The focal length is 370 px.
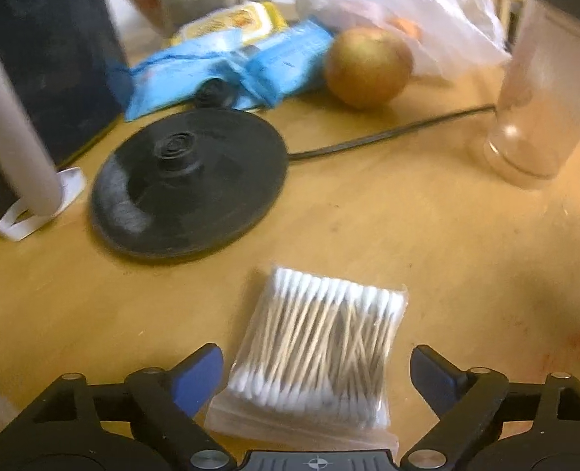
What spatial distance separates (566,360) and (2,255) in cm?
42.8

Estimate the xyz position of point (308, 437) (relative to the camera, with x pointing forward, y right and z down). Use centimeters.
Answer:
(14.4, 0.7, 8.9)

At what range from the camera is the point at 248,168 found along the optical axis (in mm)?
249

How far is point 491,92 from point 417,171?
18.2 centimetres

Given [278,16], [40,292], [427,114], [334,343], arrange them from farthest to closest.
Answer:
[278,16], [427,114], [40,292], [334,343]

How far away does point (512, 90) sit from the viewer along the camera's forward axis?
0.219 m

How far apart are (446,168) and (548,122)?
0.299 feet

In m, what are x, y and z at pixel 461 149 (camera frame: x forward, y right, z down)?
(0.280, 0.143, -0.076)

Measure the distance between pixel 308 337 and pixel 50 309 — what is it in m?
0.180

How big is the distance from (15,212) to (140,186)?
132mm

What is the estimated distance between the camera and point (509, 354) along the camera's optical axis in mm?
178

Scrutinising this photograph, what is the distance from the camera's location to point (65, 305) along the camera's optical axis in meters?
0.211

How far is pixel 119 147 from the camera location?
0.896 feet

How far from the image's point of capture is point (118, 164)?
26.1 cm

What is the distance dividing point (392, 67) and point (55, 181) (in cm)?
26.9

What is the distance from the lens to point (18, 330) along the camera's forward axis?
200 millimetres

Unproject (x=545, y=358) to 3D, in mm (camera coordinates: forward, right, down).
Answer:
(173, 153, 72)

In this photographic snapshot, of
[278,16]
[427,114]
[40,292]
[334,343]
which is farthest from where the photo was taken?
[278,16]

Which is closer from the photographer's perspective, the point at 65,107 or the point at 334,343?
the point at 334,343

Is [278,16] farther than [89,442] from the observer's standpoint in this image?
Yes

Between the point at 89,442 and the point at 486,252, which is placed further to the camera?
the point at 486,252

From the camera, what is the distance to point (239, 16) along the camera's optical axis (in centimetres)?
34.9

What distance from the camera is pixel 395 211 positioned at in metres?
0.241
